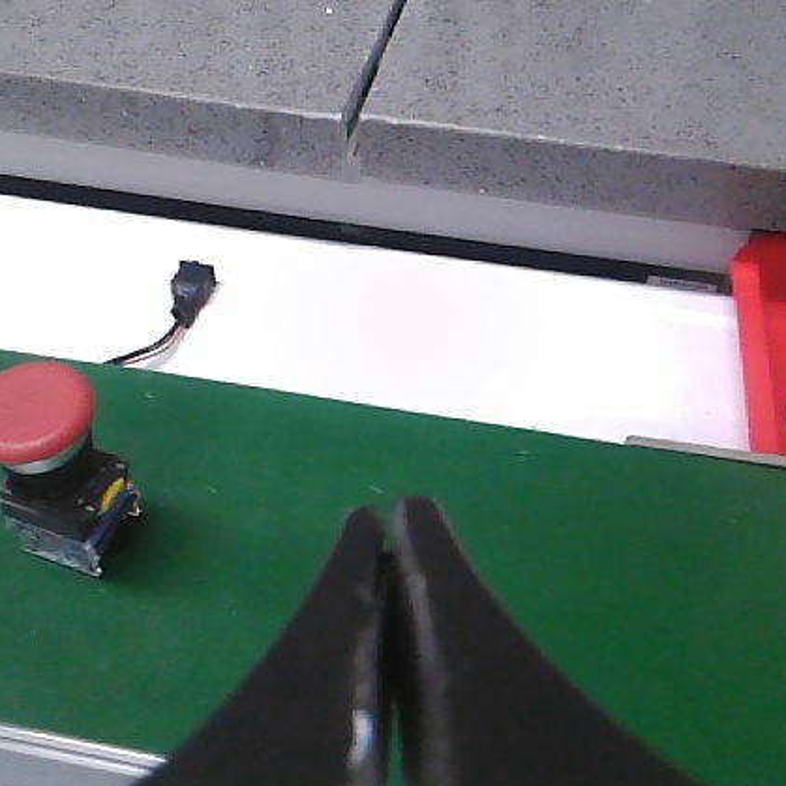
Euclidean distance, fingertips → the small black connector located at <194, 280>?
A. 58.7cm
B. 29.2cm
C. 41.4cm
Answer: C.
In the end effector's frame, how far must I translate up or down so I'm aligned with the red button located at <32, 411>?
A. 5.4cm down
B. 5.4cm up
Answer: A.
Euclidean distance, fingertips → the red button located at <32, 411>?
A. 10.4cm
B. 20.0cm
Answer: B.
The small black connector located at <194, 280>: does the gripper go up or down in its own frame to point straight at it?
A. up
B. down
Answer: B.
